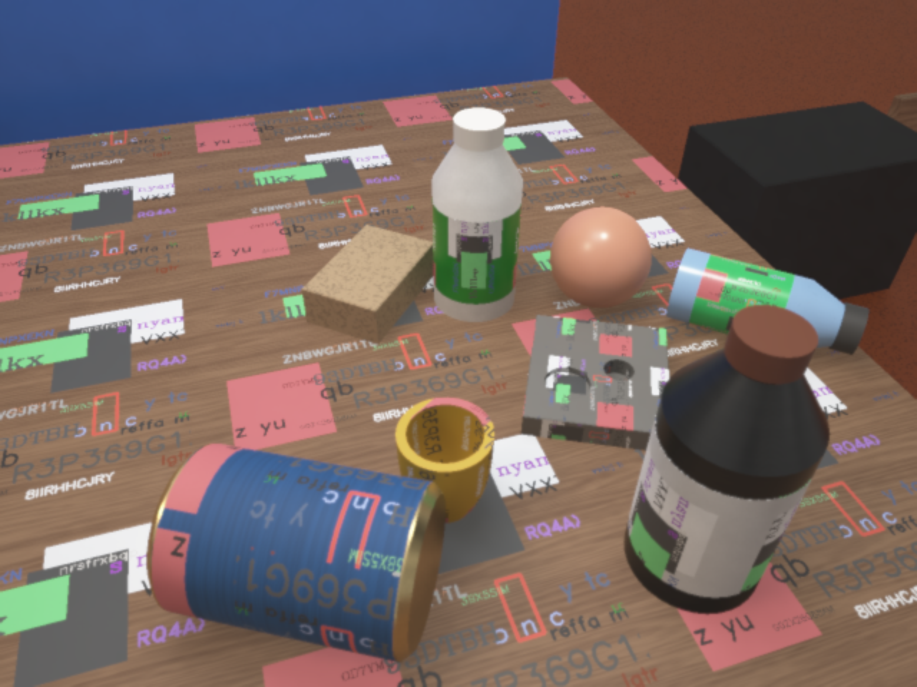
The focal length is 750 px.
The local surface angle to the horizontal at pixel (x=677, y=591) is 90°.
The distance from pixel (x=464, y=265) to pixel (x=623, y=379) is 4.8 inches.
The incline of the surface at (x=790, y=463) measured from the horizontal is 55°.
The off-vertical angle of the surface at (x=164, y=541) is 47°.
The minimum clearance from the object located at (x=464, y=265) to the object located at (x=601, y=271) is 0.9 inches.
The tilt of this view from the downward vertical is 49°.
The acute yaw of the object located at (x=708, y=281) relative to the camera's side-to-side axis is 26°.
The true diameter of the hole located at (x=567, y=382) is 1.1 inches.
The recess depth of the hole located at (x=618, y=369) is 0.4 inches.
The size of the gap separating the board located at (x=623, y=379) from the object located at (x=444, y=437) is 1.6 inches.
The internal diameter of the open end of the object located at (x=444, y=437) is 1.5 inches.
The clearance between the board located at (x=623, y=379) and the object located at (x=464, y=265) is 1.1 inches.
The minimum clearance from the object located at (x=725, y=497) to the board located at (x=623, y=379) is 1.2 inches.
